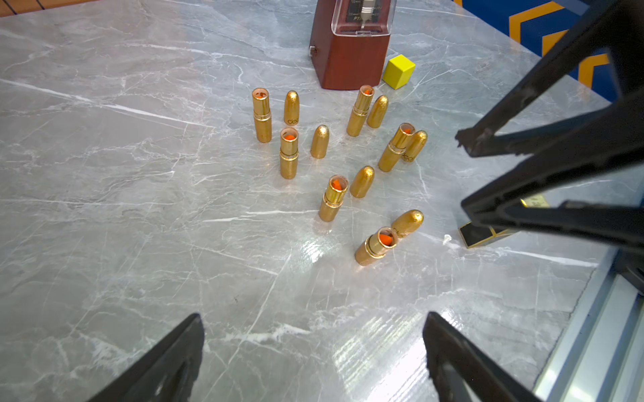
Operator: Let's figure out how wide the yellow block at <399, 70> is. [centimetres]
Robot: 3.9 cm
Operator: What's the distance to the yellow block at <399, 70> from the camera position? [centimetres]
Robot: 32.6 cm
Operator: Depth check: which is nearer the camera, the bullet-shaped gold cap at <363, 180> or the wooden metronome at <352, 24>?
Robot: The bullet-shaped gold cap
